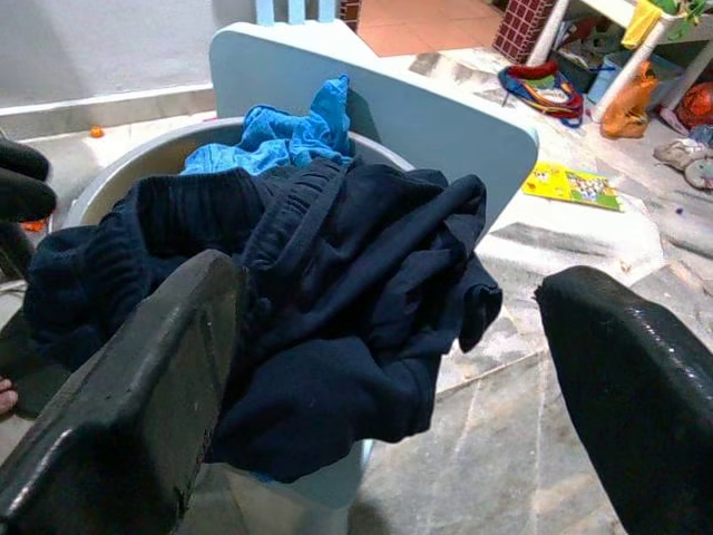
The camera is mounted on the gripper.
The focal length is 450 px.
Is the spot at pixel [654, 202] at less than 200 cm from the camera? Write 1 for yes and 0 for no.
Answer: 1
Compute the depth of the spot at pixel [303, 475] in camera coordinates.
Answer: 26.0 cm.
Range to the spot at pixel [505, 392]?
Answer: 91.8 cm.
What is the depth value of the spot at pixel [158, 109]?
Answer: 128.2 cm.
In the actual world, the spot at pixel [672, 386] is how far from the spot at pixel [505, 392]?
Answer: 92.6 cm.
